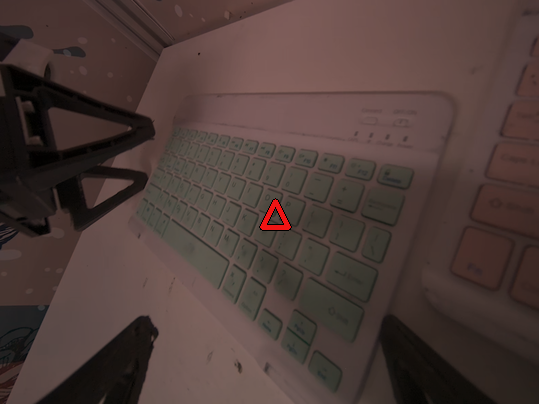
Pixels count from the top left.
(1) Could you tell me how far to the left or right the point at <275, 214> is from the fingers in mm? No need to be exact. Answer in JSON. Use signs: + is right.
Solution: {"right_mm": 6}
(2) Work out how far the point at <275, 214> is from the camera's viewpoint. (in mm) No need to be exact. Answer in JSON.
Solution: {"result_mm": 146}
